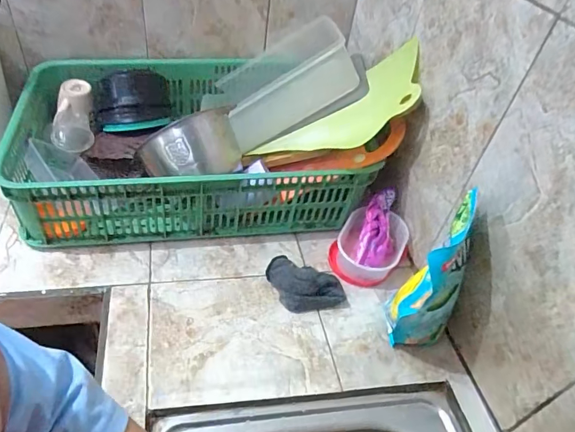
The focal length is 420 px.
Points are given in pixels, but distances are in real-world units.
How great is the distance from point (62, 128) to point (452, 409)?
0.773 meters

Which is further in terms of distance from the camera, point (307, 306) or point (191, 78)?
point (191, 78)

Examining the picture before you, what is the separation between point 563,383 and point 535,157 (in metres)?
0.233

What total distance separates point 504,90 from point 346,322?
1.184 ft

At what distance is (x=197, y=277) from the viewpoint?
65.3 centimetres

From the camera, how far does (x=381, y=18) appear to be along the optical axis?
2.638ft

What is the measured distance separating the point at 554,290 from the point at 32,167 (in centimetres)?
71.9

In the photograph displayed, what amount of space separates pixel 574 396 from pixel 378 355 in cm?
21.7

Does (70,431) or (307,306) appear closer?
(70,431)

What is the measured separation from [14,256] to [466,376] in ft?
2.244

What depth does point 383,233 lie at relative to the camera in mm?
714

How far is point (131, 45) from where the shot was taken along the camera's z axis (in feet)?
2.740

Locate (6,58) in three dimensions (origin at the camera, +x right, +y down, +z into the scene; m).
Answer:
(-0.569, -0.318, 0.791)

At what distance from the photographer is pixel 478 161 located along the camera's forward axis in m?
0.570

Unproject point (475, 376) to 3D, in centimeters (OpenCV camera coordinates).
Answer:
(24.4, 21.3, 60.1)

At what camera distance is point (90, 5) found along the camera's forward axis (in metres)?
0.761

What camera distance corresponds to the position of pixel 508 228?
53.0 cm

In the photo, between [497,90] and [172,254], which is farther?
[172,254]

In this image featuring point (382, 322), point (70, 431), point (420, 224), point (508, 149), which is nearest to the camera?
point (70, 431)

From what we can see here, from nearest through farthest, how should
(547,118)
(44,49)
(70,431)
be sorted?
1. (70,431)
2. (547,118)
3. (44,49)

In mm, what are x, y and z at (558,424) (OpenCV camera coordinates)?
(274, 215, 477)

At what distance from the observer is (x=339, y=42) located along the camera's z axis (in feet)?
2.386

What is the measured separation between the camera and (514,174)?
20.44 inches
